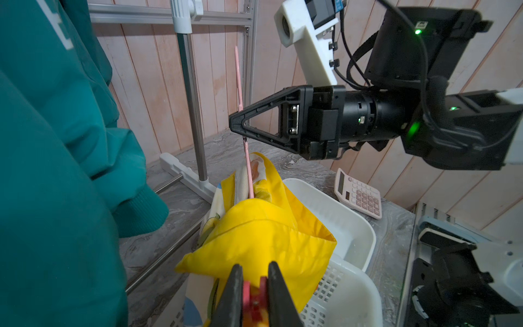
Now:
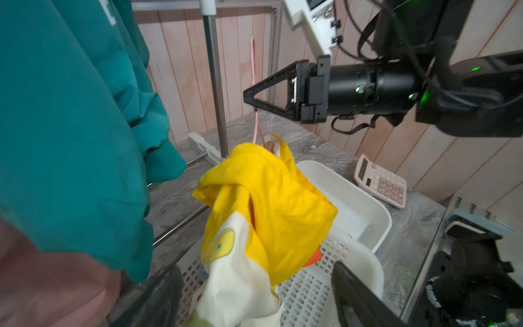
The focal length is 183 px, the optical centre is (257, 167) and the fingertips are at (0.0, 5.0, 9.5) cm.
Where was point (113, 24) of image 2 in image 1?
[69, 47]
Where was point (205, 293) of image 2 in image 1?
out of view
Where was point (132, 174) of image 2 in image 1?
[101, 255]
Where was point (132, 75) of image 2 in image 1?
[97, 112]
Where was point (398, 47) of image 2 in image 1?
[393, 80]
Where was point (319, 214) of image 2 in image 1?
[323, 256]
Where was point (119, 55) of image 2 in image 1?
[78, 88]
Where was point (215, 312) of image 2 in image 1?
out of view
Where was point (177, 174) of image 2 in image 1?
[158, 224]
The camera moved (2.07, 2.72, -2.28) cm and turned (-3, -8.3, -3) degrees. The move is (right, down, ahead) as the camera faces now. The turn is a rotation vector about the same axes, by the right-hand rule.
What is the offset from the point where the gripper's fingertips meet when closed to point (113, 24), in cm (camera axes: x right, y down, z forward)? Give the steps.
Same point in image 1: (69, 47)
Lens distortion: small, but non-square pixels can throw off triangulation
Depth by eye ≈ 13.3 cm
Right of the camera ≈ -10.4 cm
Down from the camera ≈ -9.8 cm
Offset = (right, down, depth) - fingertips = (-10.4, -9.8, 13.3) - (0.0, 5.0, 9.5) = (-10.4, -14.8, 3.8) cm
Between the fingers? no
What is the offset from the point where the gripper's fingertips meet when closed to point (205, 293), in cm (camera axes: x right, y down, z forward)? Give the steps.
Same point in image 1: out of view, so can't triangulate
Depth by eye ≈ 10.2 cm
Right of the camera ≈ -2.9 cm
Down from the camera ≈ 6.6 cm
Offset = (right, down, depth) - fingertips = (-2.9, 6.6, 10.2) - (0.0, 5.0, 9.5) = (-2.9, 1.6, 0.7) cm
Between the fingers? maybe
